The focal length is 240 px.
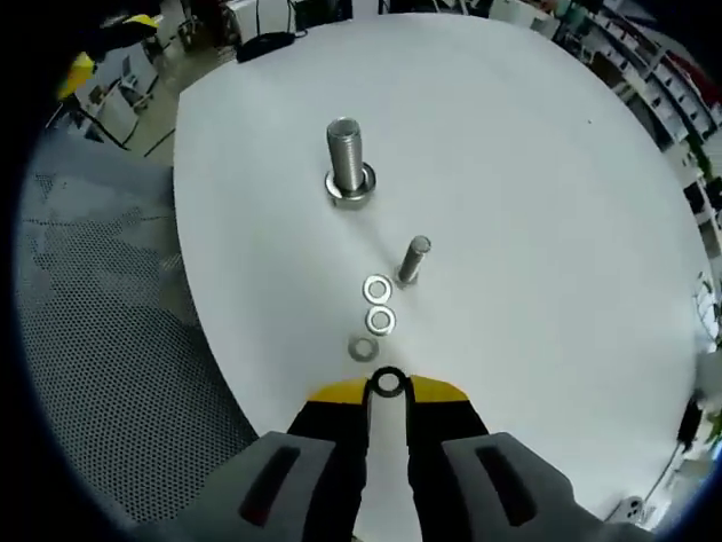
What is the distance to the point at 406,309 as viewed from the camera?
15.6 cm

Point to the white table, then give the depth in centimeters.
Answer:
(544,203), 17.2 centimeters

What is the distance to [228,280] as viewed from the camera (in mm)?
169

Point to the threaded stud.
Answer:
(348,160)

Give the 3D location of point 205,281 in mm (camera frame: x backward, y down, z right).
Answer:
(-170, 8, -128)

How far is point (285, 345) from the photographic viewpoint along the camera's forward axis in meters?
0.154

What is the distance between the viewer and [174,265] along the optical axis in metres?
0.220

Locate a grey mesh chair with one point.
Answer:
[109, 340]

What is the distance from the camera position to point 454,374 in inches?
5.62

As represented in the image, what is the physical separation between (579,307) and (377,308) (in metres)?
0.179

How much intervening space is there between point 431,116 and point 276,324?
236mm

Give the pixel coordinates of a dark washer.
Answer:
[388,383]

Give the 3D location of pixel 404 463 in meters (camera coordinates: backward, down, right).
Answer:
(-0.127, 0.134, 0.027)

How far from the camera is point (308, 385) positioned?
0.480ft

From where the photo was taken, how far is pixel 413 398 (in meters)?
0.084

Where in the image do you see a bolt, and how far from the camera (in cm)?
[413, 260], 11.7 cm

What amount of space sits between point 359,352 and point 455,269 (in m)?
0.087

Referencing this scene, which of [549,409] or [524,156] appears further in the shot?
[524,156]

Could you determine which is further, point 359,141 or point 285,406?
point 285,406

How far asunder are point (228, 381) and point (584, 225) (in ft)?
1.150

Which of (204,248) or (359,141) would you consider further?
(204,248)

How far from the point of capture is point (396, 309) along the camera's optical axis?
157 mm
